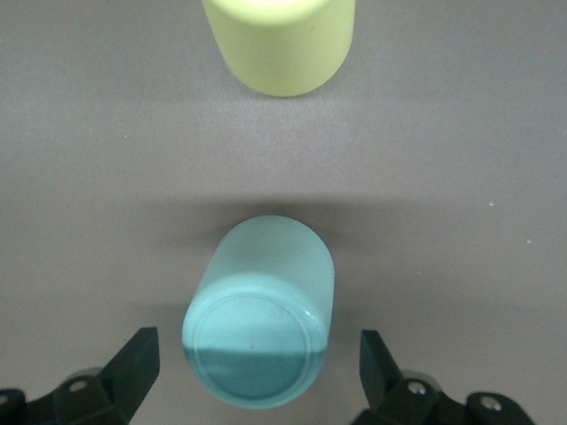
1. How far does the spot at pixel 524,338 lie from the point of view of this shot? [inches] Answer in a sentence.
The range from the camera to the spot at pixel 524,338 is 8.1 in.
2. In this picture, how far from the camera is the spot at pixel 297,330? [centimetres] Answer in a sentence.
From the lens, the spot at pixel 297,330 is about 12.1 cm away.
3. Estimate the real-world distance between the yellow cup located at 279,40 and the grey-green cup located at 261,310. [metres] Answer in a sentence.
From the yellow cup located at 279,40 to the grey-green cup located at 261,310 it is 0.099 m.
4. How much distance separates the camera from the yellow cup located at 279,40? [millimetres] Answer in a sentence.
Seen from the camera, the yellow cup located at 279,40 lies at a depth of 128 mm.
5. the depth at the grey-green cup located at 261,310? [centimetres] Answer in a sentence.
The grey-green cup located at 261,310 is at a depth of 12.0 cm.
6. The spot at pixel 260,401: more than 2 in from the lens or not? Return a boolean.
True
